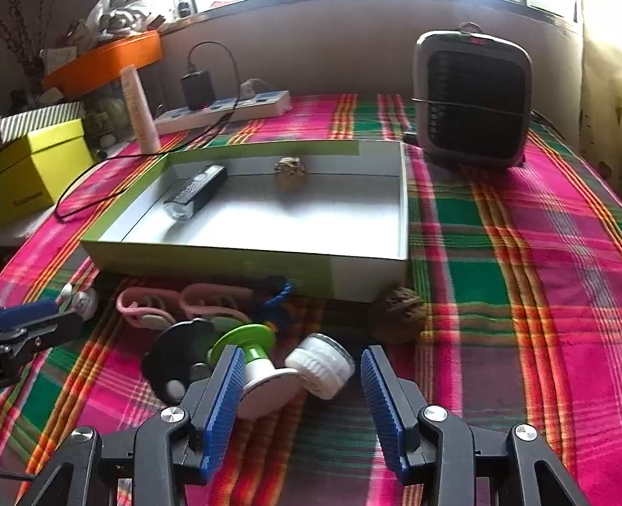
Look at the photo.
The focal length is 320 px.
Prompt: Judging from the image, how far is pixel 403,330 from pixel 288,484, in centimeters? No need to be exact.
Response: around 9 centimeters

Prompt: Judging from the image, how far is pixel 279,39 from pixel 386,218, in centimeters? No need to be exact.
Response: around 52 centimeters

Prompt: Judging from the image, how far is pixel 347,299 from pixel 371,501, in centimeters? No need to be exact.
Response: around 11 centimeters

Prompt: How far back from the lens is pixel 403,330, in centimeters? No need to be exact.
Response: around 14 centimeters

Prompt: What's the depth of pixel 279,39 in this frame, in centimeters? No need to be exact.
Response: around 53 centimeters

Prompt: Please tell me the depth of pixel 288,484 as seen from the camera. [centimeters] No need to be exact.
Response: around 11 centimeters

